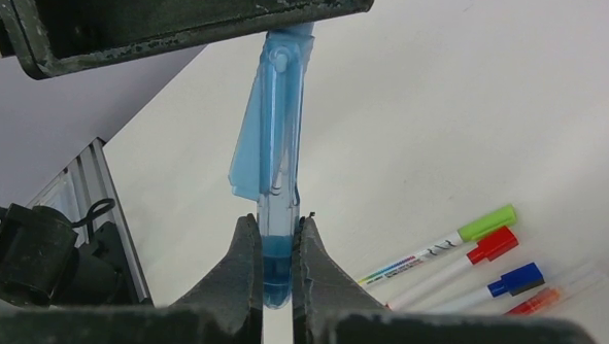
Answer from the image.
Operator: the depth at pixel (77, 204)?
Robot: ~63.7 centimetres
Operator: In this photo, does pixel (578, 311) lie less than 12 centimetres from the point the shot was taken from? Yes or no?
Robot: No
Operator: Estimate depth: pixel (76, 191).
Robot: ~65.9 centimetres
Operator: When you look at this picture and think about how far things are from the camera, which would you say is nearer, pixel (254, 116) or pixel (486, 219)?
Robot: Pixel (254, 116)
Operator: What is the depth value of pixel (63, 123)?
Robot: ~68.4 centimetres
